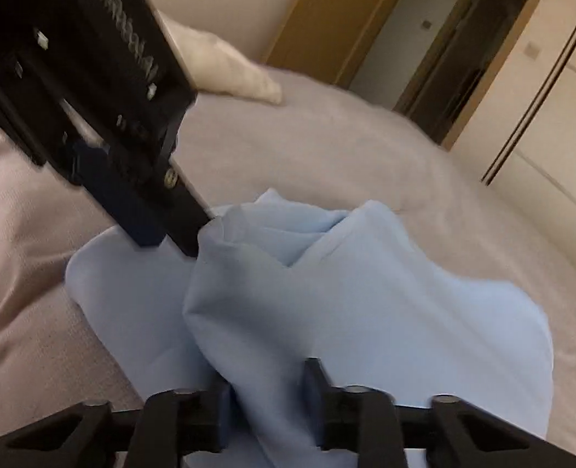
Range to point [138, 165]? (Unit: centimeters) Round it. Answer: 13 cm
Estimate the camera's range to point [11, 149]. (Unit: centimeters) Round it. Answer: 24 cm
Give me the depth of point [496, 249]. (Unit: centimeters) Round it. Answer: 64 cm
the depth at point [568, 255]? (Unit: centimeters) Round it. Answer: 177 cm
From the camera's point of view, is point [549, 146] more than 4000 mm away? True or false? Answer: False
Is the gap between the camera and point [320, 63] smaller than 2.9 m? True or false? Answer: True
